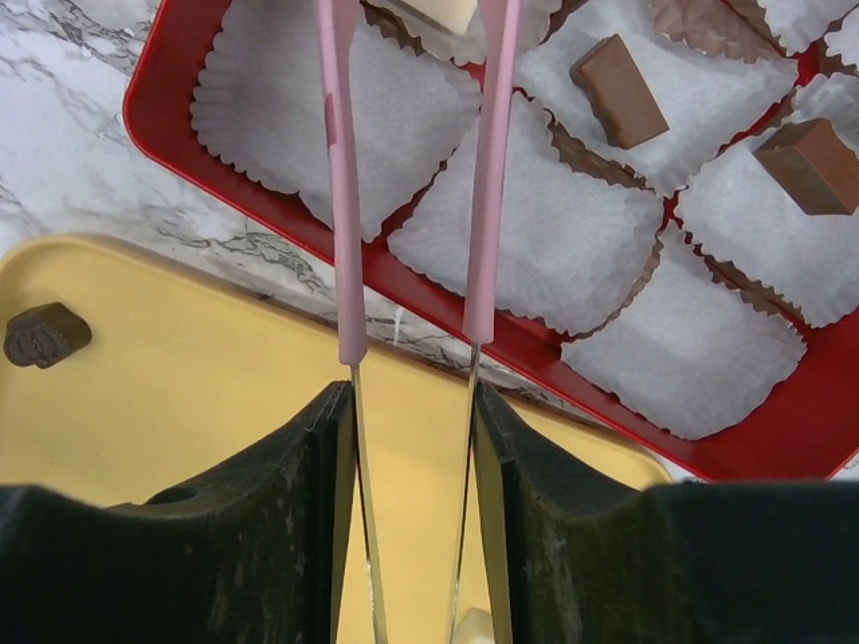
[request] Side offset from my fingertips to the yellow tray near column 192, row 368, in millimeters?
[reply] left 98 mm
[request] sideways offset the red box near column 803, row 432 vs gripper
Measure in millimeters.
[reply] right 144 mm
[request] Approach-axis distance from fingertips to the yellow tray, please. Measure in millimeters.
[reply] 51 mm
